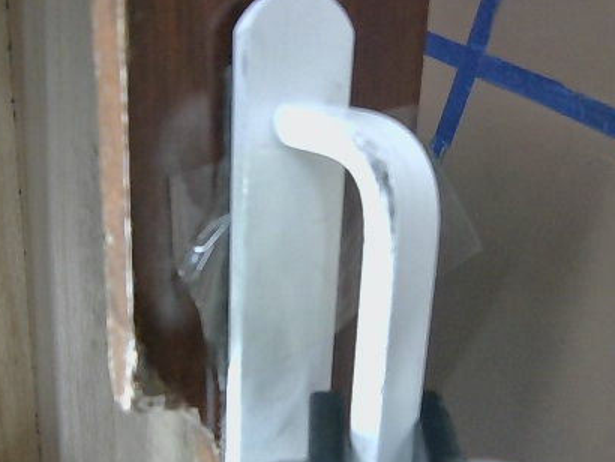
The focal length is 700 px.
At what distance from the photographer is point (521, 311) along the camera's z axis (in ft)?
0.949

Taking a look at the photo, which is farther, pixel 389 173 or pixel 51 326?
pixel 51 326

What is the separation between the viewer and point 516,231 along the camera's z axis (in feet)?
0.938

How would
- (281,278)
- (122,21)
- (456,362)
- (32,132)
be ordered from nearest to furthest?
(122,21)
(281,278)
(456,362)
(32,132)

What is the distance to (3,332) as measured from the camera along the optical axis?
1.315 feet

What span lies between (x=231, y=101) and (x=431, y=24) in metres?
0.193

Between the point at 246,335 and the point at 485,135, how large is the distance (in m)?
0.185

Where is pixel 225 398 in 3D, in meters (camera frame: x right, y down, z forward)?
(-0.017, 0.035, 0.146)

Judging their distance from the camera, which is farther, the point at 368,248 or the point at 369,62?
the point at 369,62

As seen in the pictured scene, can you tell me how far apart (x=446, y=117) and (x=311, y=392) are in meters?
0.184

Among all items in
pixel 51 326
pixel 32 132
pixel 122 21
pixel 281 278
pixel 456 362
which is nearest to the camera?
pixel 122 21

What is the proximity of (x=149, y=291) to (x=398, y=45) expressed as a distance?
76mm

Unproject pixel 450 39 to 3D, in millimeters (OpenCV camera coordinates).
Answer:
(60, -80, 295)

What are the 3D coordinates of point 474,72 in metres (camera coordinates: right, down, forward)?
(0.069, -0.065, 0.290)

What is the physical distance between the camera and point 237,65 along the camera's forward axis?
12.8 cm

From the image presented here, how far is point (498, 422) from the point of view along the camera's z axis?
306 millimetres

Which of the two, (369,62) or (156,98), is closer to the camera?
(156,98)

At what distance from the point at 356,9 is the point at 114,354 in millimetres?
84

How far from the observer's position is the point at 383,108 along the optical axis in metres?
0.159

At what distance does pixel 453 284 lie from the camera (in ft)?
1.027

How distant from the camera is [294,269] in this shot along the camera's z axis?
0.461 feet

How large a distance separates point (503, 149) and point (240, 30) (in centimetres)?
18.3

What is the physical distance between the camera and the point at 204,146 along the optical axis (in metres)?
0.131
